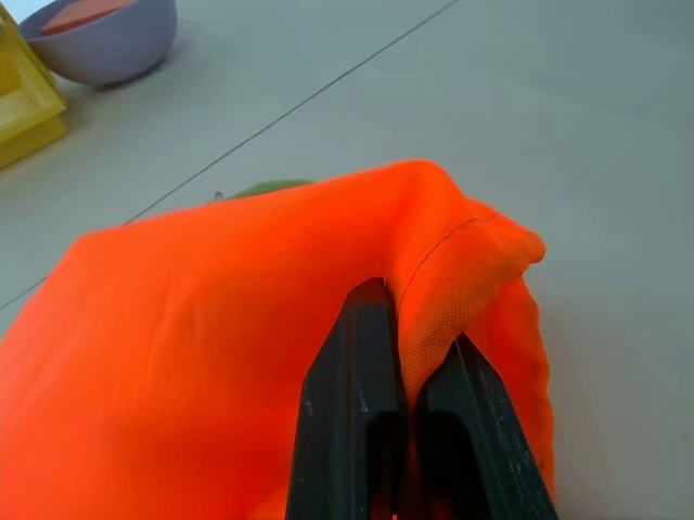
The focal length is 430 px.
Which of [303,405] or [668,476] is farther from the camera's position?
[668,476]

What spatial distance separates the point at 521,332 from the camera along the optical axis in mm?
109

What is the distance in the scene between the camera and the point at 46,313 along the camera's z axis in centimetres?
16.8

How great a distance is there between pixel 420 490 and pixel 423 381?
17 millimetres

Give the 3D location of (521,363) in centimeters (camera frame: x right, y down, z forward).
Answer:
(4.4, 2.6, 10.8)

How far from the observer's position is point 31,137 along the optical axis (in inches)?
12.73

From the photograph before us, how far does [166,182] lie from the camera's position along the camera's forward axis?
265 mm

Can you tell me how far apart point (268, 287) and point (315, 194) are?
0.027 m

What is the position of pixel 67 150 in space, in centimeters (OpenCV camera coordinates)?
(-21.7, -8.8, 32.8)

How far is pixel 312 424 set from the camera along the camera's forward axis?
0.060m

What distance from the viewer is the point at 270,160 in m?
0.252

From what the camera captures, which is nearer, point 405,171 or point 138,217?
point 405,171

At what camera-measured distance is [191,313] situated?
0.367 ft

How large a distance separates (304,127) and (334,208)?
179 millimetres

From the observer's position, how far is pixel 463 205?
0.264 ft

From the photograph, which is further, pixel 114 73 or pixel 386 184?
pixel 114 73

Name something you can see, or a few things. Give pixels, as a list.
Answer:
- floppy orange pouch [217,325]

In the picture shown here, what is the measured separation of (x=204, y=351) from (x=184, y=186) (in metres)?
0.176
